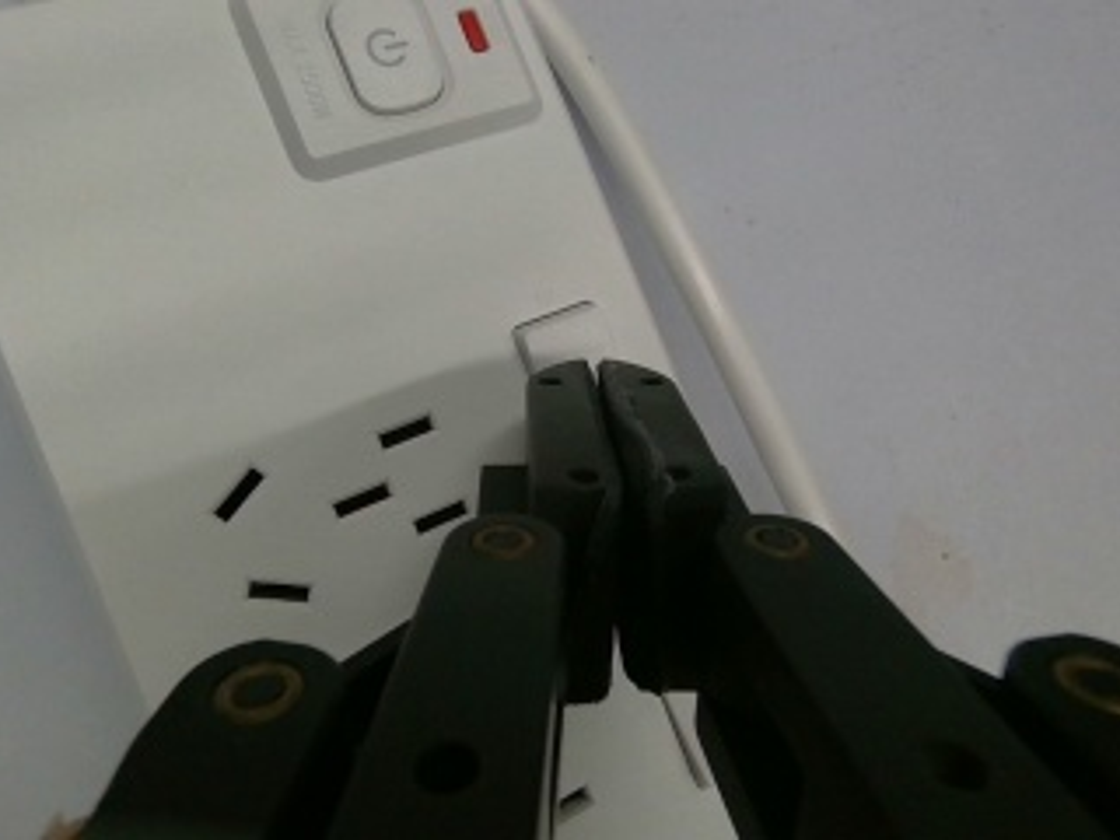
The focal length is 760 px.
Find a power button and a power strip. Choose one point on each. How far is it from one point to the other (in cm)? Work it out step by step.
Power button: pixel (390, 96), depth ≈ 10.7 cm
Power strip: pixel (271, 201), depth ≈ 10.3 cm
Offset across the image ≈ 2.2 cm
Depth offset = 10.7 − 10.3 = 0.4 cm
Straight-line distance = √(offset across the image² + depth offset²) = √(2.2² + 0.4²) = 2.2 cm
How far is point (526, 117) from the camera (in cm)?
11.4
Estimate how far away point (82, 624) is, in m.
0.113
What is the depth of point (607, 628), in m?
0.080
